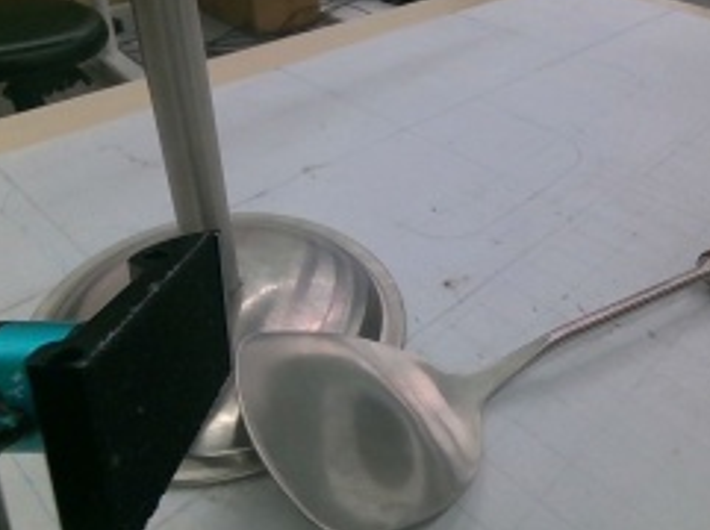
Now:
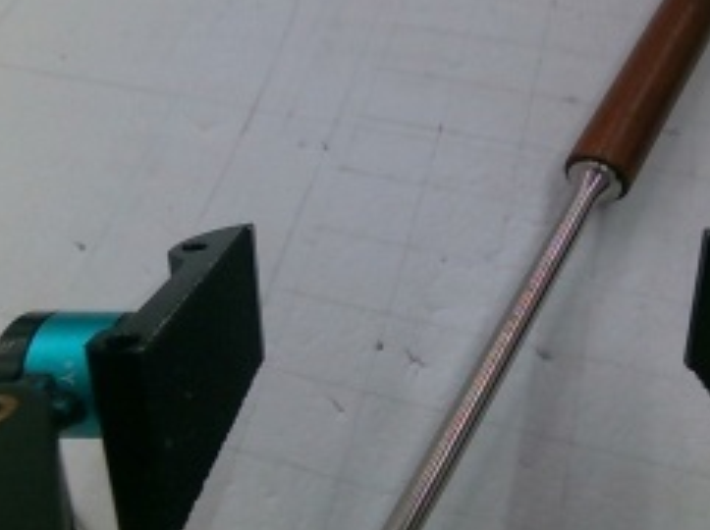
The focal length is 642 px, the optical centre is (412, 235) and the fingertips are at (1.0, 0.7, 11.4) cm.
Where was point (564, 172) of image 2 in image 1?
[696, 263]
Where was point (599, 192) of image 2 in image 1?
out of view
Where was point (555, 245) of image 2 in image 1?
[668, 284]
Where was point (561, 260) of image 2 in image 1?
[668, 292]
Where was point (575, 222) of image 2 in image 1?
[692, 278]
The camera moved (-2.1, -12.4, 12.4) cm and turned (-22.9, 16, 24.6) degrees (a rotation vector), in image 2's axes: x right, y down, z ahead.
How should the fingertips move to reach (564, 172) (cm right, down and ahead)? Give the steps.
In image 1: (696, 263)
Lens distortion: small
With the camera's turn undone = (696, 263) rotated by (22.9, -16, -24.6) degrees = (450, -78)
Shift in y = -78 - 172 = -250 px
Pixels from centre = -78 - 235 = -313 px
Depth = (focal length * move down - pixels from centre * move ahead) / shift = (642 * (-12.4) - (-313) * 12.4) / (-250) = (-7960.8 - (-3881.2)) / (-250) = -4079.6 / (-250) = 16.3 cm
Right of the camera = (x - centre x) * depth / focal length = (564 - 412) * 16.3 / 642 = 3.9 cm
Down from the camera = (y - centre y) * depth / focal length = (172 - 235) * 16.3 / 642 = -1.6 cm
Offset = (right, down, depth) - fingertips = (3.9, -1.6, 16.3) - (1.0, 0.7, 11.4) = (2.9, -2.3, 4.9) cm
Between the fingers? no
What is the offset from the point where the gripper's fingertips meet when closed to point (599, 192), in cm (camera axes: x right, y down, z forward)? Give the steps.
In image 1: out of view, so can't triangulate
Depth ~ 15.7 cm
Right of the camera = (x - centre x) * depth / focal length = (599 - 412) * 15.7 / 642 = 4.6 cm
Down from the camera = (y - centre y) * depth / focal length = (192 - 235) * 15.7 / 642 = -1.1 cm
Offset = (right, down, depth) - fingertips = (4.6, -1.1, 15.7) - (1.0, 0.7, 11.4) = (3.6, -1.8, 4.3) cm
Between the fingers? no
